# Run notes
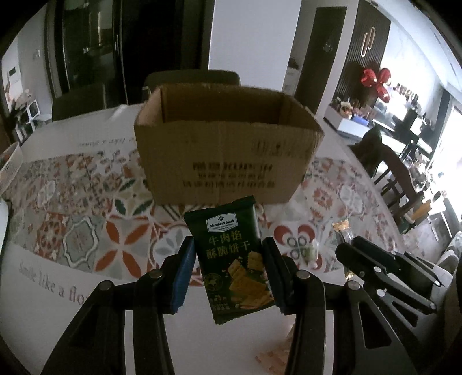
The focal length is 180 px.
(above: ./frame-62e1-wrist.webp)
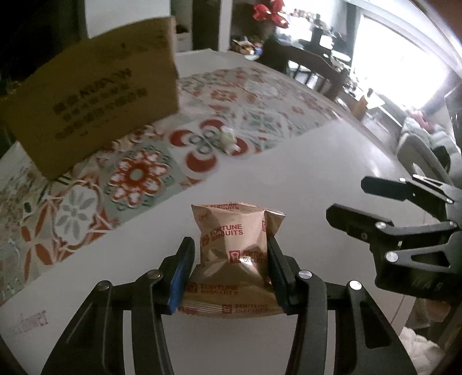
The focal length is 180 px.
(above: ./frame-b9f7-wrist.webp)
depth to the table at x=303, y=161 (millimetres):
201
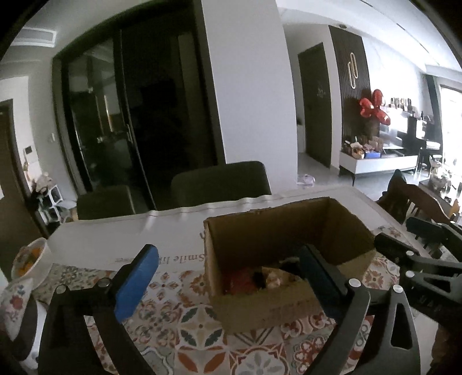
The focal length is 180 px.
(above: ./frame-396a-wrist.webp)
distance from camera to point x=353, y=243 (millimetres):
229
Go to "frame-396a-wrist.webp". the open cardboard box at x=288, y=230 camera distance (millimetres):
311
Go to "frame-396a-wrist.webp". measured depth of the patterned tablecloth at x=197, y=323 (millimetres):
258
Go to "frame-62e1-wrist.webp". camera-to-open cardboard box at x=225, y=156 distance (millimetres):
206
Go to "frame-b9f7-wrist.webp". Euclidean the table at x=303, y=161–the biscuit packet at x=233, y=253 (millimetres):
158
